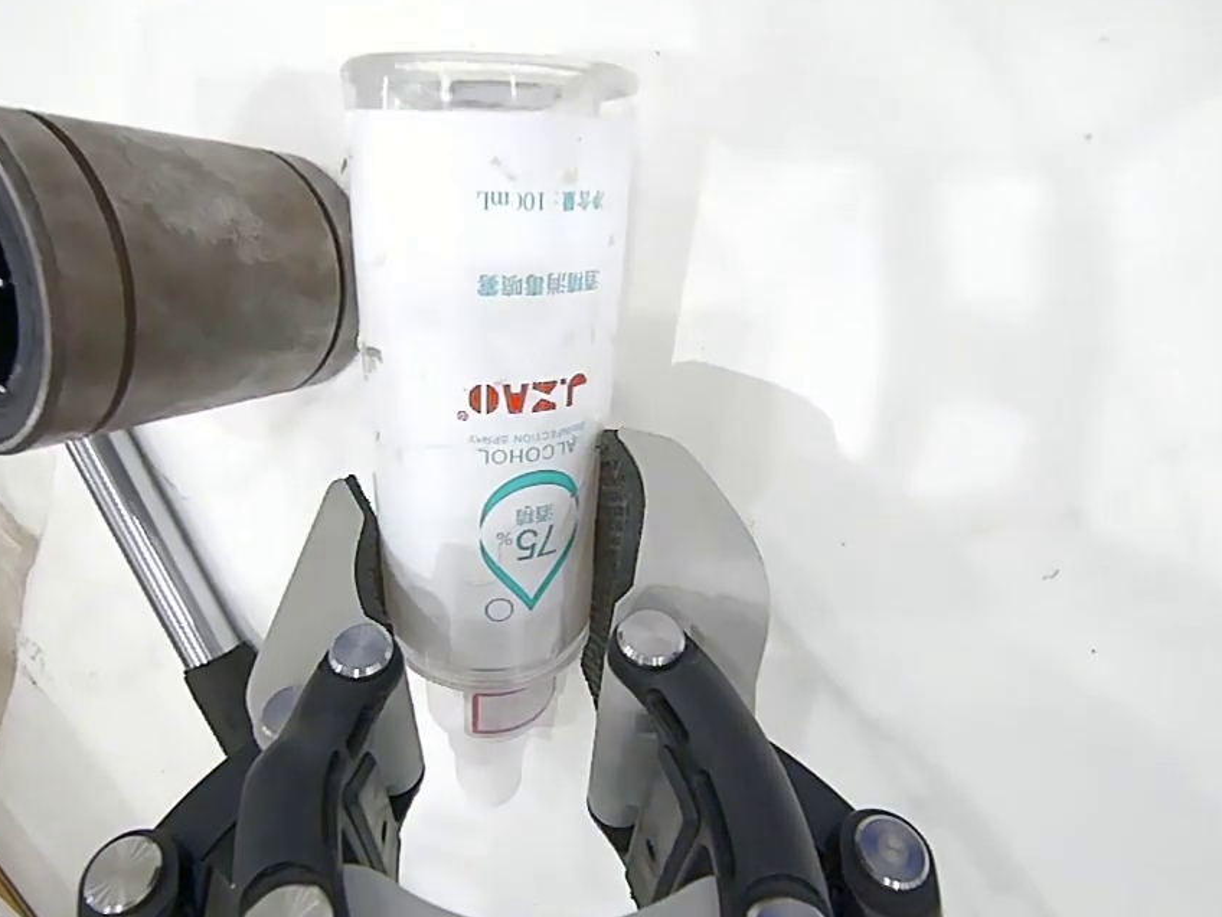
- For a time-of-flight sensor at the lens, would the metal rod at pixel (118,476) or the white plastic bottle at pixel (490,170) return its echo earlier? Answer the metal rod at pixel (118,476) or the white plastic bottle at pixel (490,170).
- The white plastic bottle.
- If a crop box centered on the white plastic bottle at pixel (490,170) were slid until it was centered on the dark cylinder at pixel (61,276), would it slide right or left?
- Left.
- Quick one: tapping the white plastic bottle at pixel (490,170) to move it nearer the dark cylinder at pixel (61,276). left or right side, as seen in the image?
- Right.
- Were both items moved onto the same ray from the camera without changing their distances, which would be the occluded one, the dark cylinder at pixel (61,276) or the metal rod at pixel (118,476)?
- The metal rod.
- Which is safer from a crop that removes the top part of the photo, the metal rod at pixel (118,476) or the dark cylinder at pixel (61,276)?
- The metal rod.
